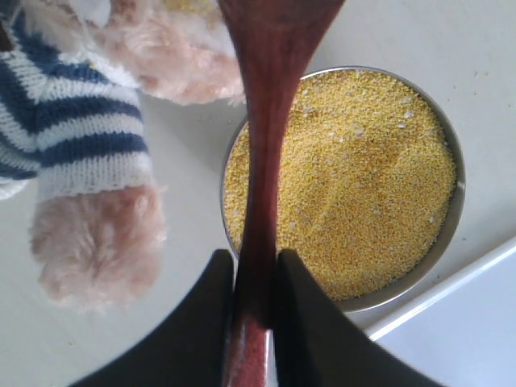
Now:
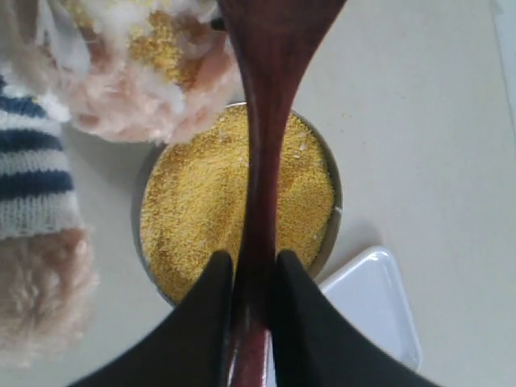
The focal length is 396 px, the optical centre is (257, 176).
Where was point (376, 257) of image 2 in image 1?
out of view
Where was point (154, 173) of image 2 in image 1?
[235, 154]
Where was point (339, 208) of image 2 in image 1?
[462, 184]
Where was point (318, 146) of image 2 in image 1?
[429, 111]
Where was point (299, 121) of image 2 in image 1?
[401, 84]
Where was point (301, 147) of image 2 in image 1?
[407, 115]
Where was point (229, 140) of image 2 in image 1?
[315, 114]
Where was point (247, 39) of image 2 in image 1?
moved
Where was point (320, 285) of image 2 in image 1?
[455, 278]
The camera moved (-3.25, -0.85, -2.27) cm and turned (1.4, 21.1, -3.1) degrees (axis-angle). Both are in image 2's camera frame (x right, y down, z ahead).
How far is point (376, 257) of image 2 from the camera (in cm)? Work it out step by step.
Match in image 1: out of view, so can't triangulate
Depth by eye ≈ 42.5 cm
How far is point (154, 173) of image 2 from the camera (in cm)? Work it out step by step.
Match in image 1: (235, 154)
Lens distortion: small
With the camera's turn undone = (235, 154) rotated by (-1.4, -21.1, 3.1) degrees = (80, 157)
Disparity in x = 80 − 154 = -74 px
Pixels from centre = 80 − 257 = -177 px
Depth = (focal length × move right − pixels from centre × move ahead) / disparity = (396 × (-3.25) − (-177) × (-2.27)) / (-74) = (-1287 − 401.79) / (-74) = -1688.79 / (-74) = 22.8 cm
